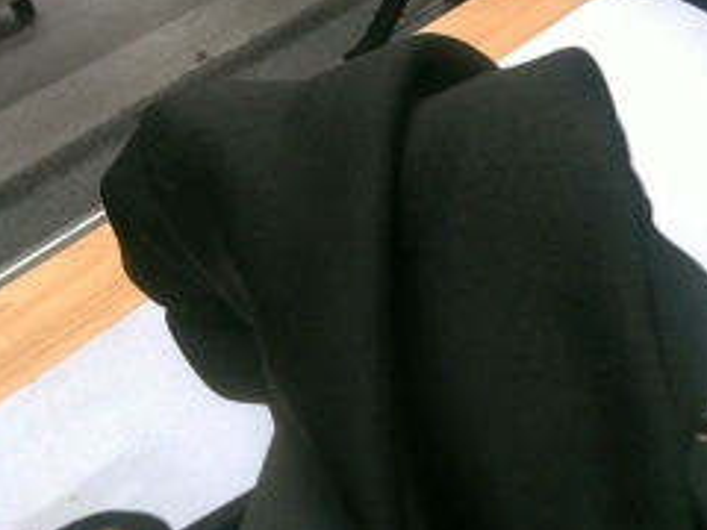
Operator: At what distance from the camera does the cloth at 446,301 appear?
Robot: 3 inches
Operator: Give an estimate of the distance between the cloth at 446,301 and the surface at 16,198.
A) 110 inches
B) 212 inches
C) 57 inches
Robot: C)
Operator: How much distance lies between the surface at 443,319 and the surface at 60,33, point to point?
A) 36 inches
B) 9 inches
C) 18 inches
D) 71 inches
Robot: D)
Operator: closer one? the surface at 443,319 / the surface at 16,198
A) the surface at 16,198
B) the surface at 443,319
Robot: B)
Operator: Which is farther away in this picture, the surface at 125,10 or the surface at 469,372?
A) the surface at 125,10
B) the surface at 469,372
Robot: A)
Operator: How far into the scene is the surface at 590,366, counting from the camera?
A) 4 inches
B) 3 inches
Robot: B)
